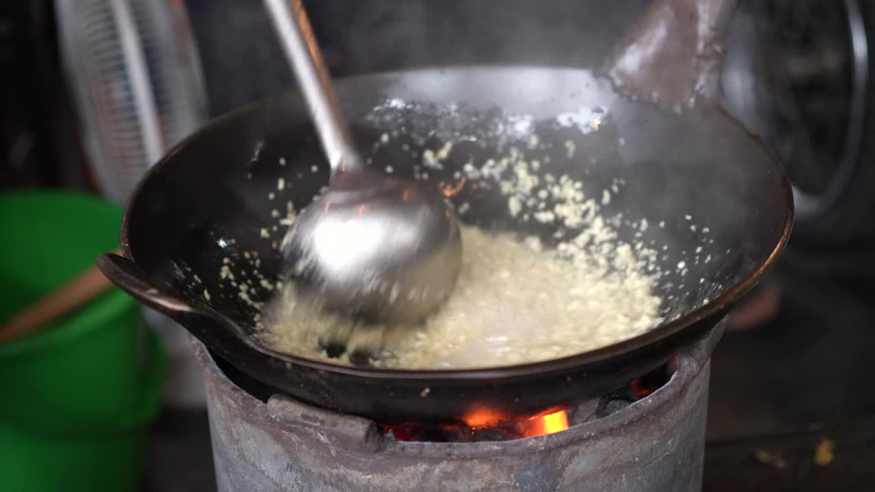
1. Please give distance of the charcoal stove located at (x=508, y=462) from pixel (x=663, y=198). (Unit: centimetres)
About 24.0 cm.
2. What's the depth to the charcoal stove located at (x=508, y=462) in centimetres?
About 64.0 cm.
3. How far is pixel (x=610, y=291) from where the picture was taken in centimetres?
About 79.1 cm.
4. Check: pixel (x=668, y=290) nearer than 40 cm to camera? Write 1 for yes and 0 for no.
0
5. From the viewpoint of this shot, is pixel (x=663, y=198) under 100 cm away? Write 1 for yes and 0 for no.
1
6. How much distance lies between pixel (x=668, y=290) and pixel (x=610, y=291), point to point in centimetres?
About 3.9 cm.
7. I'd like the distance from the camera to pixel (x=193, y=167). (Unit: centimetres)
About 75.5 cm.
